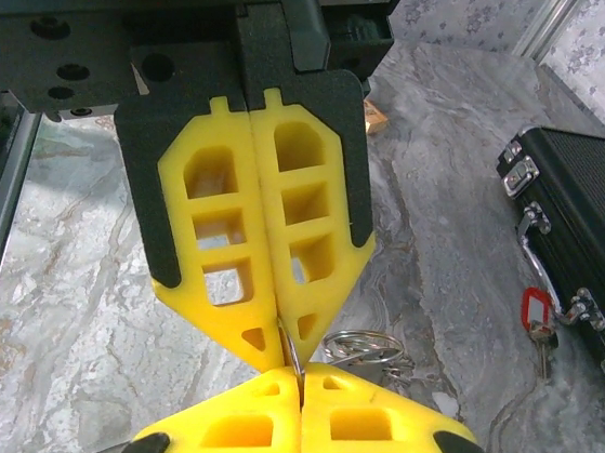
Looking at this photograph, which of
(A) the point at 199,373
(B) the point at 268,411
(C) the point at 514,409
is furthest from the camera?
(C) the point at 514,409

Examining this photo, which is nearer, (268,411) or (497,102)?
(268,411)

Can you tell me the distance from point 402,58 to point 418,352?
0.45 m

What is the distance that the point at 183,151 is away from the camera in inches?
3.29

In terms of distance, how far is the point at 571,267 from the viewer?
35.6 centimetres

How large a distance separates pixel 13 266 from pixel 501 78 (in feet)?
2.19

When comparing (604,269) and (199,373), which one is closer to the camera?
(199,373)

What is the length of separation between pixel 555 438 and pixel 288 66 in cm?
32.9

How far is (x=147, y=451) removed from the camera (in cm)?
6.0

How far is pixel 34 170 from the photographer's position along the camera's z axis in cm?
33.6

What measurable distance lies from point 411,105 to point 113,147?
35.3 centimetres

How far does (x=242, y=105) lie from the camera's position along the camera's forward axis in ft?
0.29

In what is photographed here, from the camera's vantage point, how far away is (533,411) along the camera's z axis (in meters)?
0.30

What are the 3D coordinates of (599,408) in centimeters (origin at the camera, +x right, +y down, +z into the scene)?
(22.4, 13.7, 31.8)

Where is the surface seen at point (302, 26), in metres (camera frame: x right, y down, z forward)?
(0.000, -0.042, 0.089)

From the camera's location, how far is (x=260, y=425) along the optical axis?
72 mm

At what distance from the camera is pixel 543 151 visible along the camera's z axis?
0.41 meters
